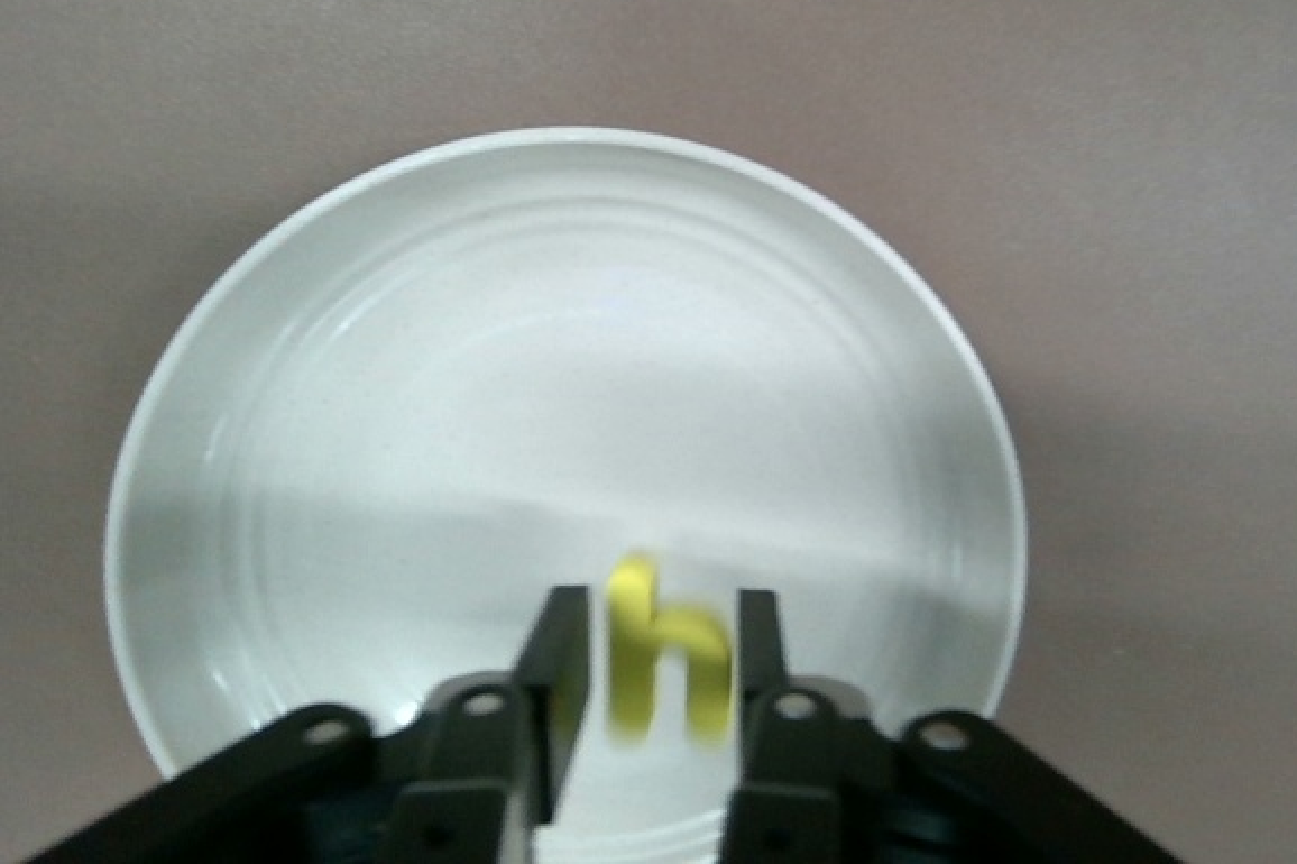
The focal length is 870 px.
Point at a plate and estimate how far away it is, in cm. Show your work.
Position in the image: (530, 357)
Opposite edges: (119, 465), (999, 413)
Apparent size = sqrt((999 - 119)^2 + (465 - 413)^2) = 882 px
Real size: about 18.4 cm
Distance from the camera = focal length * real size / apparent size = 870 * 18.4 / 882 = 18.1 cm
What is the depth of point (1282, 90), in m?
0.212
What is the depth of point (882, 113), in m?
0.205
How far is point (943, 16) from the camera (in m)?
0.203
